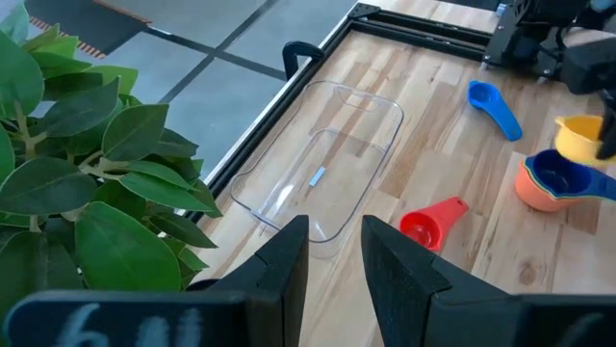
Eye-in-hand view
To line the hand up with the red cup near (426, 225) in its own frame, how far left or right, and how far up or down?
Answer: right by 16.2 centimetres; down by 17.0 centimetres
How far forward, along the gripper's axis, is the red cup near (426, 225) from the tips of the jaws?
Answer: 31.4 centimetres
